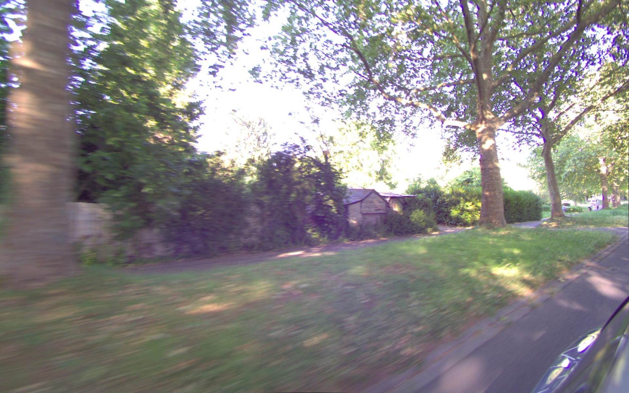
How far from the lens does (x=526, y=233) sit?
11045 mm

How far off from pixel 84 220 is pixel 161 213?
1.97 m

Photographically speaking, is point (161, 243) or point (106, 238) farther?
point (161, 243)

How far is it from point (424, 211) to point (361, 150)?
38.0m

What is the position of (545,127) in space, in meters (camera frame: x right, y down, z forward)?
(16.55, -4.44, 22.88)

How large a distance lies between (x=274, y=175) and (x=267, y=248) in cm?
276

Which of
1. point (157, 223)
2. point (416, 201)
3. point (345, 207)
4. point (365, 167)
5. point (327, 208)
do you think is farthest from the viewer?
point (365, 167)

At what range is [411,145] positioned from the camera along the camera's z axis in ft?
67.7

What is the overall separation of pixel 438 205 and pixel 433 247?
17.4 meters

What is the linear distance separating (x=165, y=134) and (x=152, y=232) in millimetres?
3522

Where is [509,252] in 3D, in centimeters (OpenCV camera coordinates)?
(439, 127, 715)

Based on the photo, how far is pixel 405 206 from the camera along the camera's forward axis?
19.7m

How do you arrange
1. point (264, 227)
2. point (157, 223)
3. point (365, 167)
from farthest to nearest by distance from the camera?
point (365, 167) → point (264, 227) → point (157, 223)

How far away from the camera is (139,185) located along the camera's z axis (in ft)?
33.0

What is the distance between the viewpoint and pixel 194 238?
10.2 metres

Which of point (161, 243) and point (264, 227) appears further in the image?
point (264, 227)

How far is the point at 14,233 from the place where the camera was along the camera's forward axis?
3788 mm

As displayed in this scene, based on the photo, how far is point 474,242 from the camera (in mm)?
8963

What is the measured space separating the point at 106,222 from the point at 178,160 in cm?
269

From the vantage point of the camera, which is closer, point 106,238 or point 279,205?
point 106,238

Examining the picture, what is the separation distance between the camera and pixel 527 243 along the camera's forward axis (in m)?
8.67

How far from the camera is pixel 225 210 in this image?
10.1m

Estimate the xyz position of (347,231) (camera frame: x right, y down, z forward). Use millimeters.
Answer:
(1760, 1756, 15452)
